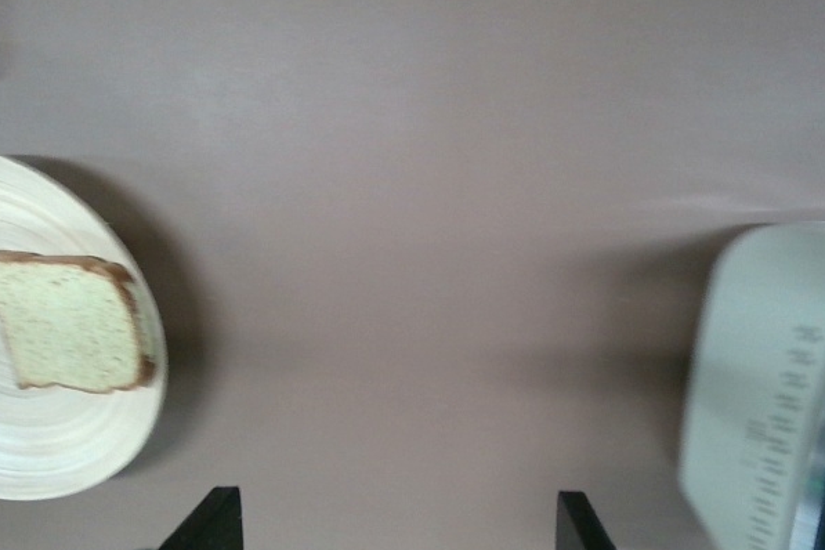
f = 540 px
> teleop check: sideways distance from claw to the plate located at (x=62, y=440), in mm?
left: 320
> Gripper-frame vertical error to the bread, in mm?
up: 16
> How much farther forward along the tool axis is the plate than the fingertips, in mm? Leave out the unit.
300
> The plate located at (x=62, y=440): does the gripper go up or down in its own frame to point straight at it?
down
